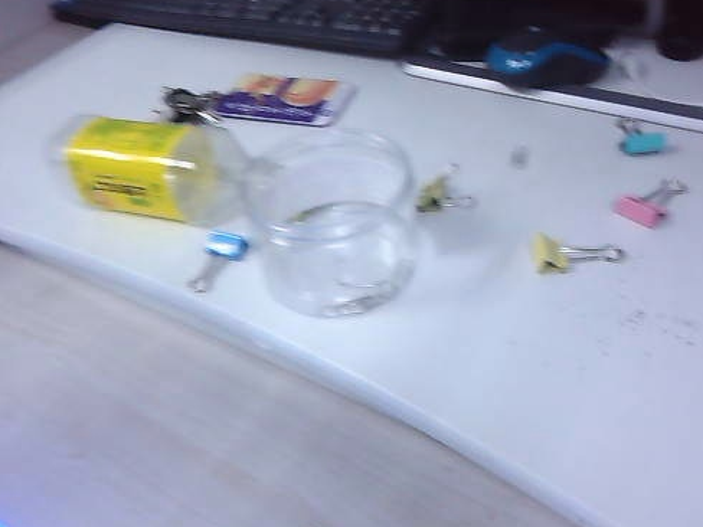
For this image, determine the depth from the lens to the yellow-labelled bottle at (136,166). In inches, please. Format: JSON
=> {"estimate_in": 17.1}
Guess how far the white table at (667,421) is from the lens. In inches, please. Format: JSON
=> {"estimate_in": 12.1}
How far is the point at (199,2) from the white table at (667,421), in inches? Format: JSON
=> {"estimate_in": 24.4}
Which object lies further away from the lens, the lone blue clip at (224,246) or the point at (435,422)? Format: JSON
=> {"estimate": "lone blue clip at (224,246)"}
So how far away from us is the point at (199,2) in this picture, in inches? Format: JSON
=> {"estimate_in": 28.0}
